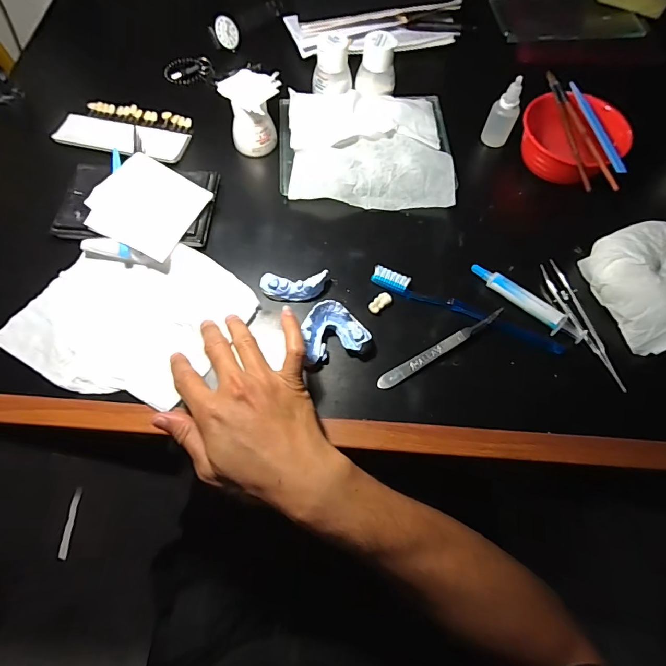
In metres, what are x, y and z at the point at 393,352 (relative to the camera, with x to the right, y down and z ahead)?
(0.057, 0.018, 0.370)

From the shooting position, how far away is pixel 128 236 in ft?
1.287

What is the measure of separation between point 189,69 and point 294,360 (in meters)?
0.441

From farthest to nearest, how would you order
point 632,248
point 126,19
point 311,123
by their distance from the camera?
point 126,19, point 311,123, point 632,248

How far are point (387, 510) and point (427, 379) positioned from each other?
125 millimetres

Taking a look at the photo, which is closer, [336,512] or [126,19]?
[336,512]

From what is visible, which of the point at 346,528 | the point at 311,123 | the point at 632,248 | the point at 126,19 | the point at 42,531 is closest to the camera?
the point at 346,528

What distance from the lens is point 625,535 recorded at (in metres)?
1.020

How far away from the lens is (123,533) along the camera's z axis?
109.7 cm

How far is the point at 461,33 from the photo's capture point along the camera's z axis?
0.527 meters

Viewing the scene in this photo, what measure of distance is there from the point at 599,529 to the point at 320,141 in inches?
49.17

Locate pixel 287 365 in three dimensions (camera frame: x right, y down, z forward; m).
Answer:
(-0.036, 0.026, 0.317)

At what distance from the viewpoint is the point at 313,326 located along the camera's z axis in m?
0.363

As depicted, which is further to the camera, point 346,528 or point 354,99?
point 354,99

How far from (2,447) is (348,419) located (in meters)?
1.244

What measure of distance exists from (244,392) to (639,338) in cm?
36.0

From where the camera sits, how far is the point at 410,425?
338 mm

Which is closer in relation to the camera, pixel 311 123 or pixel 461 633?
pixel 461 633

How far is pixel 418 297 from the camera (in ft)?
1.272

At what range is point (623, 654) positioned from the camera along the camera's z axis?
0.968 metres

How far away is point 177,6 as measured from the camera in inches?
23.96

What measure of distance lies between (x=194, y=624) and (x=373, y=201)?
55.4 centimetres

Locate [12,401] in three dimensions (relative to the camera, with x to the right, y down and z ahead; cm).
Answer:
(-27.9, 5.9, 34.3)
